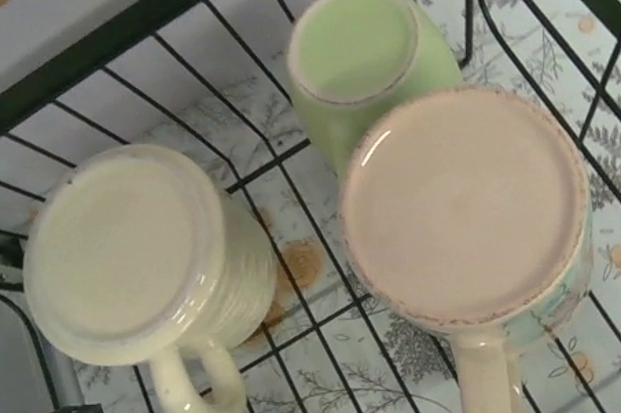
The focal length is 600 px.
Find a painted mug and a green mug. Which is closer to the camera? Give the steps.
Painted mug: pixel (465, 187), depth ~ 17.7 cm
Green mug: pixel (371, 59), depth ~ 23.8 cm
Comparison: 17.7 < 23.8
Closer to the camera: painted mug
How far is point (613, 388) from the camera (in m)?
0.30
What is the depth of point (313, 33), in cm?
24.6
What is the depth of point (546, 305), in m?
0.17
